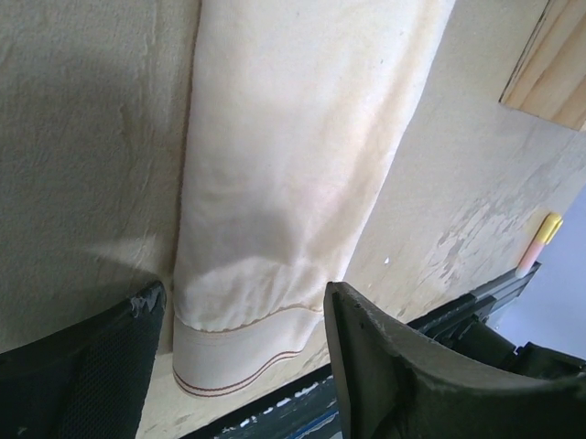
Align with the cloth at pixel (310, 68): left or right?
right
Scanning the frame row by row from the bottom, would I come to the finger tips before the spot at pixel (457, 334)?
no
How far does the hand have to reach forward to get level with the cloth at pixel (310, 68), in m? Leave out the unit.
0.037
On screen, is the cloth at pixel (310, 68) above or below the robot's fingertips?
above
